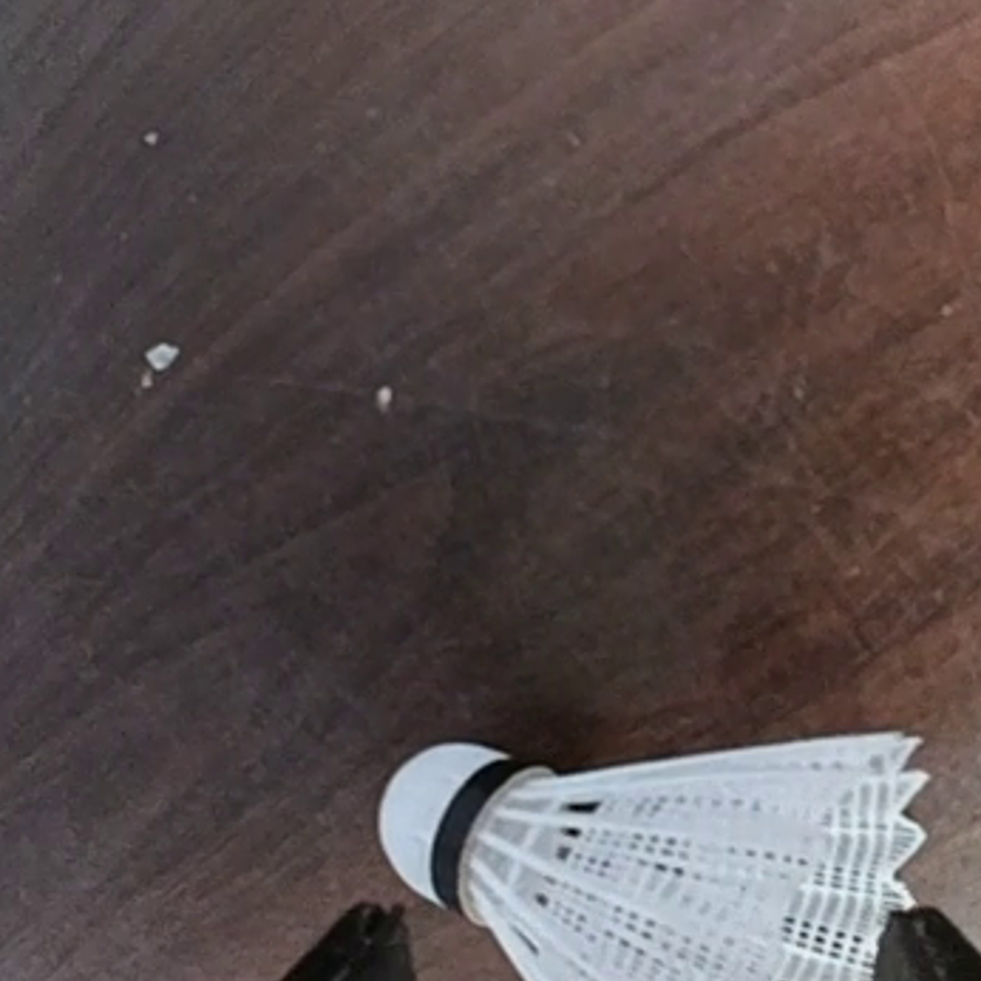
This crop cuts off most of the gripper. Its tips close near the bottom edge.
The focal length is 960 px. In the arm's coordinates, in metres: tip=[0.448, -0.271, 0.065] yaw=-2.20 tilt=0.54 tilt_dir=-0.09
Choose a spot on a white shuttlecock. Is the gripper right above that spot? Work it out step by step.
White shuttlecock: at (687, 905)
Going straight down, the gripper lands at: (682, 904)
Error right in the image ≈ 0.001 m
Error up in the image ≈ 0.000 m
Image right, in the arm's axes = (cos(yaw), sin(yaw)) = (cos(-2.20), sin(-2.20)) = (-0.589, -0.808)
Image up, in the arm's axes = (-sin(yaw), cos(yaw)) = (0.808, -0.589)
Move = error right · image right + error up · image up = 0.001 · (-0.589, -0.808) + 0.000 · (0.808, -0.589) = (-0.001, -0.001) m
Target = tip + move = (0.448, -0.271) + (-0.001, -0.001) = (0.447, -0.272) m
Length of the move = √((-0.001)² + (-0.001)²) = 0.001 m
Lined up (within 0.02 m)? 0.001 < 0.02, so yes
